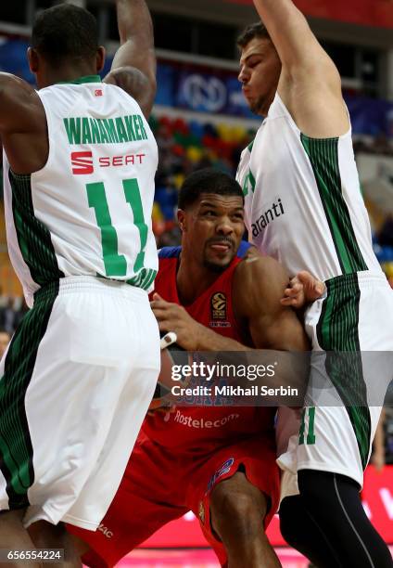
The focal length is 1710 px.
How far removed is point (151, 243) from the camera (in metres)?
6.21

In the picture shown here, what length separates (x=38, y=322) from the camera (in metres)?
5.67

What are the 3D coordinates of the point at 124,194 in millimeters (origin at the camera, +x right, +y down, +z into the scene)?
(-254, -316, 6031)

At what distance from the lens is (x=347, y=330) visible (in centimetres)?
640

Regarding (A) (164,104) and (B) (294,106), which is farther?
(A) (164,104)

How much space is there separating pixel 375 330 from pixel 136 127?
1.19m

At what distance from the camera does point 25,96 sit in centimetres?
569

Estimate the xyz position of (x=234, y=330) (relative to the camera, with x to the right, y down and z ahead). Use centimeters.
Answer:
(15, 19, 700)

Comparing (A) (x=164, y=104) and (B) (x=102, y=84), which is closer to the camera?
(B) (x=102, y=84)

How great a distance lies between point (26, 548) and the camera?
209 inches

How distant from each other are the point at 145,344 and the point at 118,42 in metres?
27.0

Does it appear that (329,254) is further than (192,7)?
No

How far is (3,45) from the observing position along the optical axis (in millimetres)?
27984

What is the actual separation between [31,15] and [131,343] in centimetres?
2679

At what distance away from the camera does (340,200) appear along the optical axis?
6.77m

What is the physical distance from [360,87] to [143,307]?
3025 centimetres

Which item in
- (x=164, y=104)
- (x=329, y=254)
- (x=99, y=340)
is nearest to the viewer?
(x=99, y=340)

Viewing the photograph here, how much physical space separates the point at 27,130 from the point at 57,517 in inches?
50.9

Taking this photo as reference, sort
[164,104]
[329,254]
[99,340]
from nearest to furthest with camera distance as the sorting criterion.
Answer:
1. [99,340]
2. [329,254]
3. [164,104]

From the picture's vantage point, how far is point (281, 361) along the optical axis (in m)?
6.50

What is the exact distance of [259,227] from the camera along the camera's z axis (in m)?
7.26

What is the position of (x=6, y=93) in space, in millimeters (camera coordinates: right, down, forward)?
(-619, -622, 5566)

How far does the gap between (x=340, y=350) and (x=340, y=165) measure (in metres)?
0.87
